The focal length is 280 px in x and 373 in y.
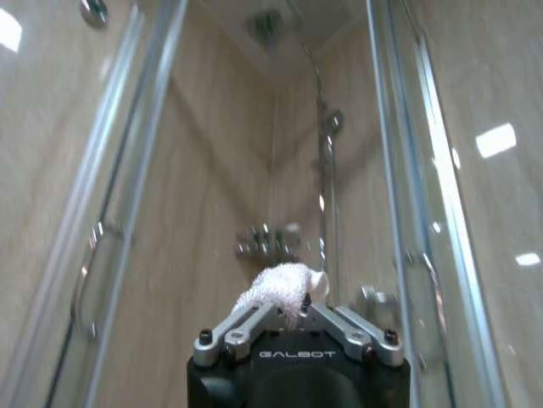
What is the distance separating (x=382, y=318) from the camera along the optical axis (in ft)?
2.475

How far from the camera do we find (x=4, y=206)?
23.15 inches

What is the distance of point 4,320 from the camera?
0.554 meters

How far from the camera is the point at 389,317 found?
2.478 ft
